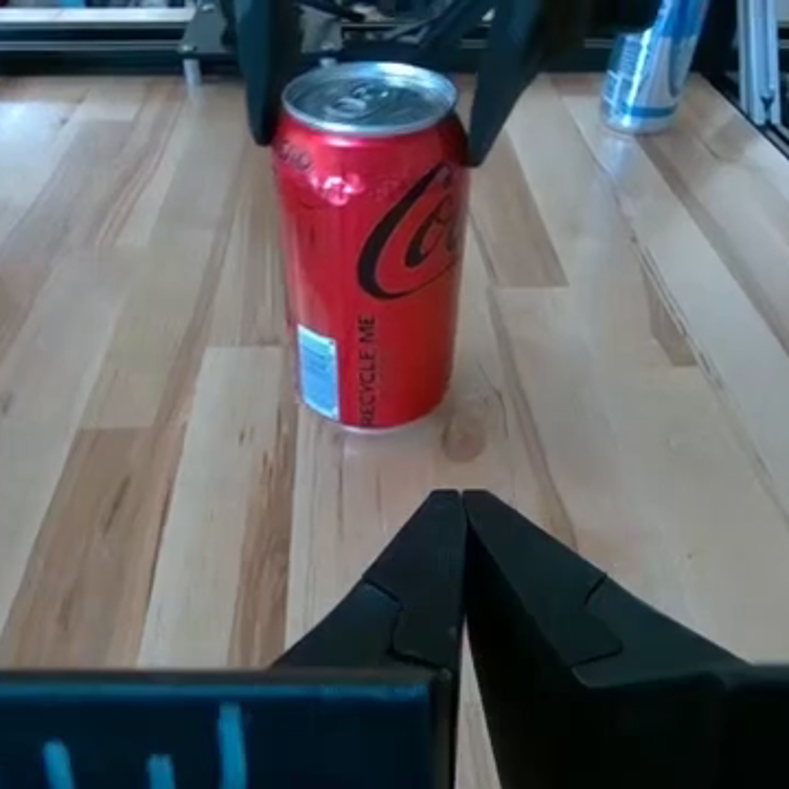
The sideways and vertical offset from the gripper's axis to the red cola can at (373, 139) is 1.8 cm to the left and 5.7 cm up.
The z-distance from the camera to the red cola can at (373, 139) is 20.5 cm.
